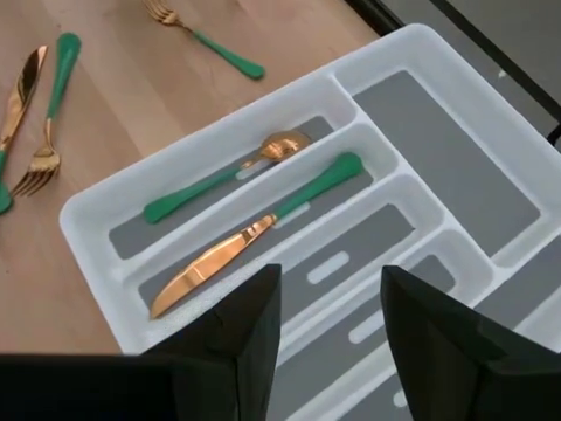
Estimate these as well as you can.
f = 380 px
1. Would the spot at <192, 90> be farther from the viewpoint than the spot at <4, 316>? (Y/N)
Y
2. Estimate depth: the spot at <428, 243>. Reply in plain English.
The estimated depth of the spot at <428, 243> from the camera is 11.9 in.
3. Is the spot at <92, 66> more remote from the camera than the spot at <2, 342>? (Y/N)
Y
